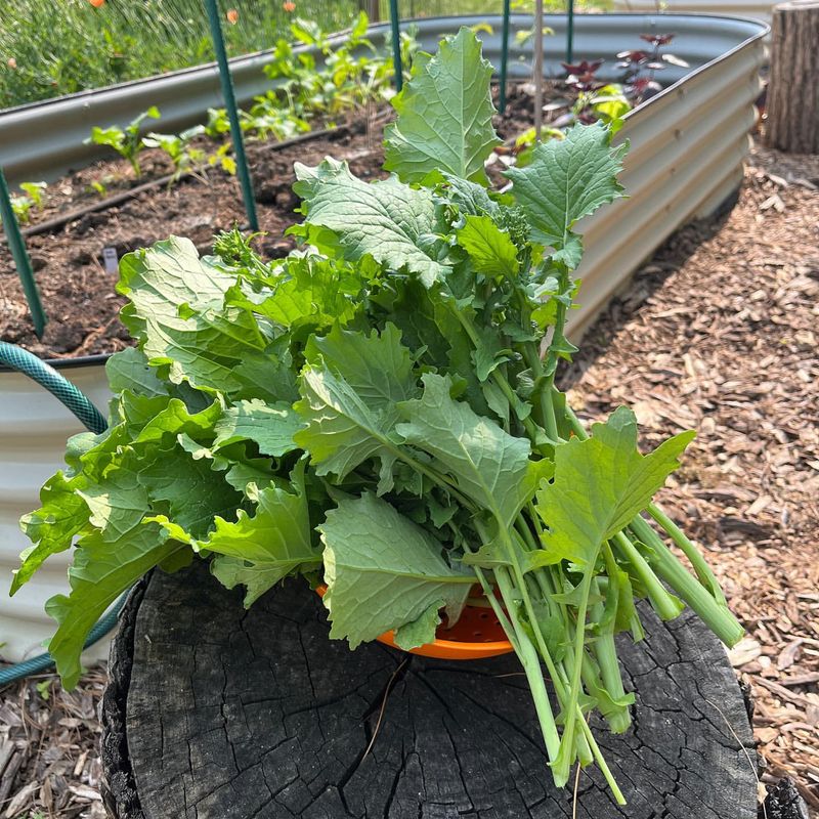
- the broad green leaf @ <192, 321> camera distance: 84.8 cm.
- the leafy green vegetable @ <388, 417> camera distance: 79.0 cm.
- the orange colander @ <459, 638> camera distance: 83.0 cm.
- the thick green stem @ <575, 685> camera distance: 72.9 cm.
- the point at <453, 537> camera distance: 83.4 cm.
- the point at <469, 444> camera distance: 75.7 cm.
